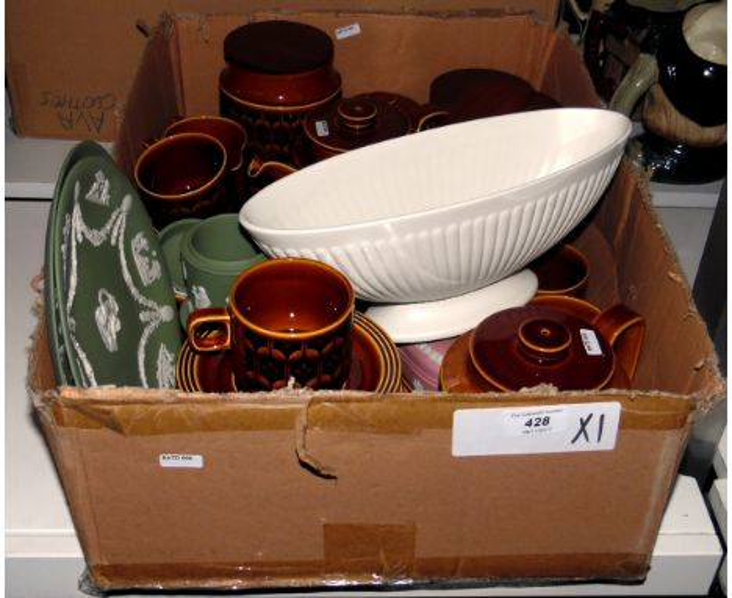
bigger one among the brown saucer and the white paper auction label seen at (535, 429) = brown saucer
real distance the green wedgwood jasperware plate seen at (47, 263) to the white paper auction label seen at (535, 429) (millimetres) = 312
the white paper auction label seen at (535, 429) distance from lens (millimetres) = 822
